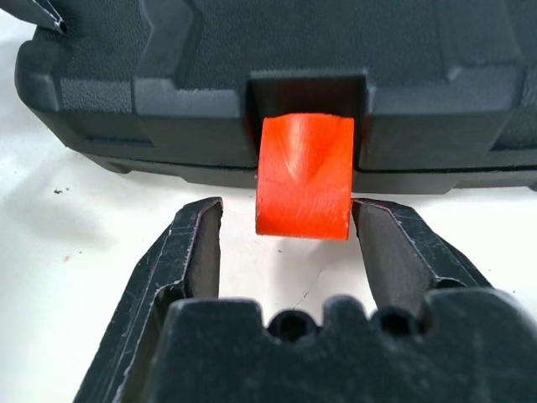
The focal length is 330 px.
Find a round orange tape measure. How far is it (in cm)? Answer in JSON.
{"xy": [304, 171], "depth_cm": 10.0}
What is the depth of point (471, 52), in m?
0.095
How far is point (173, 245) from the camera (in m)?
0.074
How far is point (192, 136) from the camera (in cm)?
11.9
